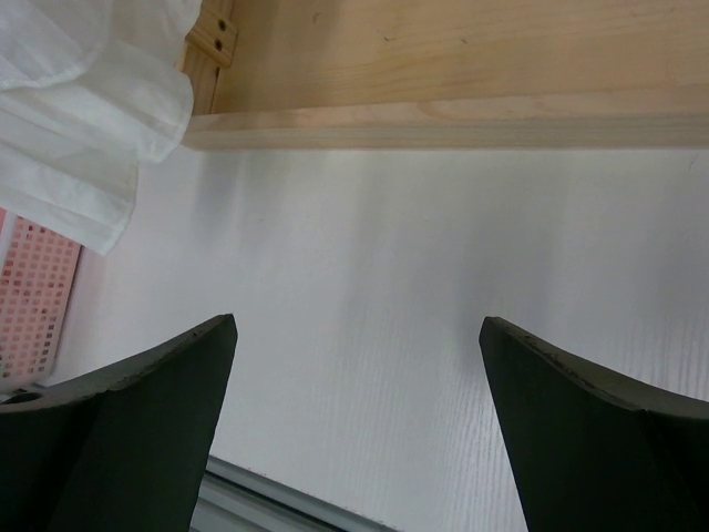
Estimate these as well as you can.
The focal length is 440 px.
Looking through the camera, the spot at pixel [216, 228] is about 35.2 centimeters away.
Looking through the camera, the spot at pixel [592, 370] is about 9.4 centimeters away.
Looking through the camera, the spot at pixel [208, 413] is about 12.0 centimeters away.
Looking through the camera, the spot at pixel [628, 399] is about 7.6 centimeters away.
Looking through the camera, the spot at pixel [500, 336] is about 13.2 centimeters away.
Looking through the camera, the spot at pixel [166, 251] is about 37.6 centimeters away.
